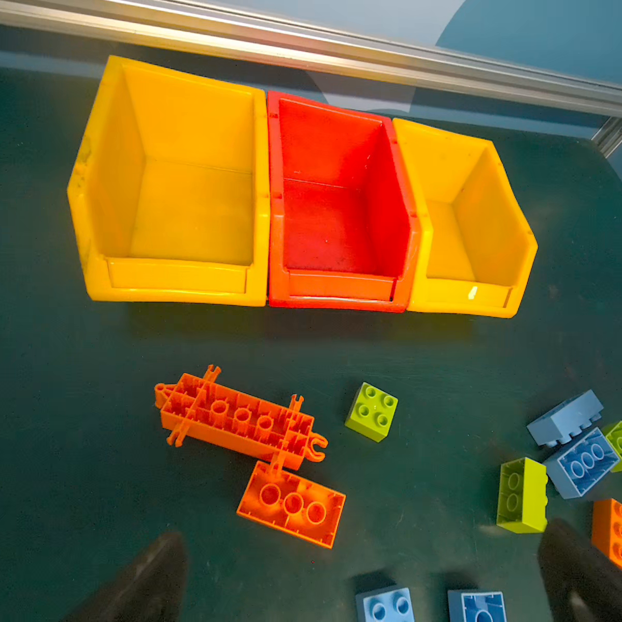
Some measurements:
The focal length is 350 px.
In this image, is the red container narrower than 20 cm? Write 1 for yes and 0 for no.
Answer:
1
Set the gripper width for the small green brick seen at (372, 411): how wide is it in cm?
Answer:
About 3.2 cm.
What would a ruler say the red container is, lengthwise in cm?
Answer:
About 19.0 cm.
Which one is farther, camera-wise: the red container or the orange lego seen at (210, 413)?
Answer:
The red container.
